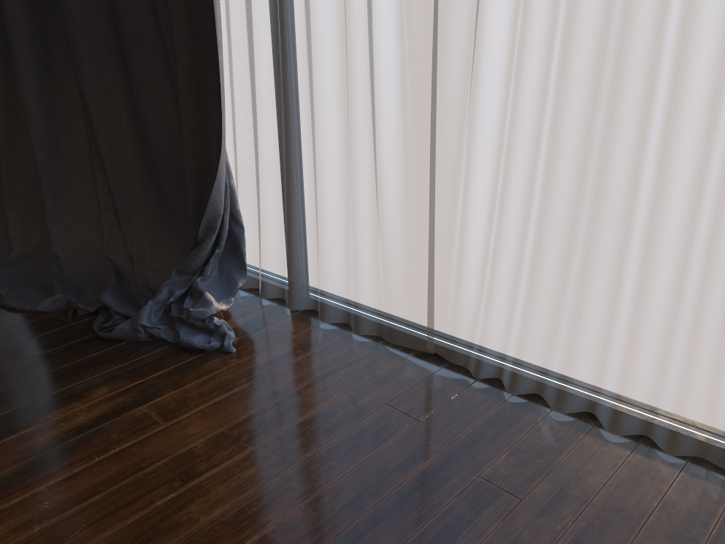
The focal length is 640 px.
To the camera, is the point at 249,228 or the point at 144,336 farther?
the point at 249,228

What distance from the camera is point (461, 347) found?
2.04 m

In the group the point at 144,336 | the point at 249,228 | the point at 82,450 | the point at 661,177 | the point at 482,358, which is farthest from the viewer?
the point at 249,228

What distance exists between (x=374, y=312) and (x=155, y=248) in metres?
0.97

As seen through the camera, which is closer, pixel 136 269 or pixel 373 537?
pixel 373 537

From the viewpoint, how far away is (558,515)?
150cm

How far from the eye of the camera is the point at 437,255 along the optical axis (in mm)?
1981

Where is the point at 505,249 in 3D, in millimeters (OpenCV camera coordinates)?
(410, -65, 1807)

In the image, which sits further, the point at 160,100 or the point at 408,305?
the point at 160,100

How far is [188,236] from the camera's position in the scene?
258 centimetres

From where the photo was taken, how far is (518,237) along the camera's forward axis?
1798mm

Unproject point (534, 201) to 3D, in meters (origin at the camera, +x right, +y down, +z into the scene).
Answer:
(0.47, -0.19, 1.72)

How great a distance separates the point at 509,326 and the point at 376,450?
0.55 metres

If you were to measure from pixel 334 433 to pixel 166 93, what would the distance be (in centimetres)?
136

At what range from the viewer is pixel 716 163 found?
4.51 feet

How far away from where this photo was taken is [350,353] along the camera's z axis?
2.20 metres

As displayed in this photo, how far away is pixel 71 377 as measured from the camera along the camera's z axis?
83.4 inches

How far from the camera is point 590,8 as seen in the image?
144 centimetres

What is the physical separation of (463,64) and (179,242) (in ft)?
4.55

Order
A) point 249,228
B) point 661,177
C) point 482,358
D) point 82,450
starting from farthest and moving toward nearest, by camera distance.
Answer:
point 249,228 > point 482,358 > point 82,450 > point 661,177

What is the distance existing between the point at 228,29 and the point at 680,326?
67.3 inches

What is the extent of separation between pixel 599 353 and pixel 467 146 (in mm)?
686

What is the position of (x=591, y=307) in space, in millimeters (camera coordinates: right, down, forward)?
(619, 95, 1684)
